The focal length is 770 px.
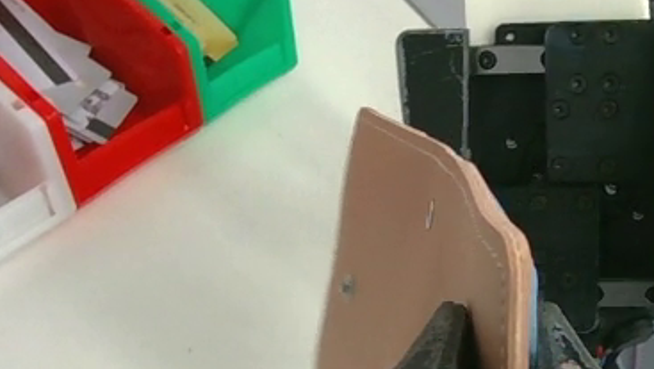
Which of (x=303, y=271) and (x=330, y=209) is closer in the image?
(x=303, y=271)

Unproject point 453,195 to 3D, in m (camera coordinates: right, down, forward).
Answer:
(0.024, 0.002, 0.144)

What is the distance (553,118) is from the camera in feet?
0.75

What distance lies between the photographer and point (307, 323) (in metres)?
0.59

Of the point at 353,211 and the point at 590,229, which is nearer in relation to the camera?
the point at 353,211

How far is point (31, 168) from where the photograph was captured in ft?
1.69

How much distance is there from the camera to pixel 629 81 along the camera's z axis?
0.721ft

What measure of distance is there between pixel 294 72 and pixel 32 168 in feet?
0.90

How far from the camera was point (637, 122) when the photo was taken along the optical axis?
0.727ft

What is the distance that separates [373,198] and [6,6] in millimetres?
486

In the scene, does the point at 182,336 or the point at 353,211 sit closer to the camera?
the point at 353,211

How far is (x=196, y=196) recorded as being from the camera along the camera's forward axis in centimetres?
61.4

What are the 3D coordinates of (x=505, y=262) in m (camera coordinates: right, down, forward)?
(0.027, 0.012, 0.115)

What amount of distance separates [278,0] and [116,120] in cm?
16.5

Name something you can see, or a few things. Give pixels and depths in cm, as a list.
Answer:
- card holder (426, 239): 15.9 cm

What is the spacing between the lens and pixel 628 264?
0.23 m

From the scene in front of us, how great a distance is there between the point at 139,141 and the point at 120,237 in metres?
0.07

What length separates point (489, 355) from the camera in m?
0.12
